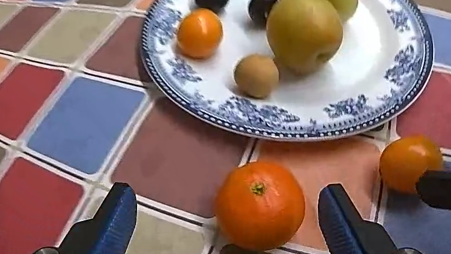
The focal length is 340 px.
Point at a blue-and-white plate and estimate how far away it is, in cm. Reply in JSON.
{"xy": [381, 65], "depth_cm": 21.6}
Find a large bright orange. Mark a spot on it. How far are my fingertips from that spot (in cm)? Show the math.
Where the fingertips would meet: at (226, 191), depth ≈ 13.1 cm
Large bright orange: at (260, 202), depth ≈ 13.8 cm
Ahead = object depth − fingertip depth = 13.8 − 13.1 = 0.7 cm
Right of the fingertips ≈ 1.4 cm
Down from the fingertips ≈ 0.7 cm
Distance = √(ahead² + right² + down²) = √(0.7² + 1.4² + 0.7²) = 1.7 cm
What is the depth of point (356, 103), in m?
0.19
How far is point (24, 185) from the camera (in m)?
0.18
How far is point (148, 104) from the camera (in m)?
0.22
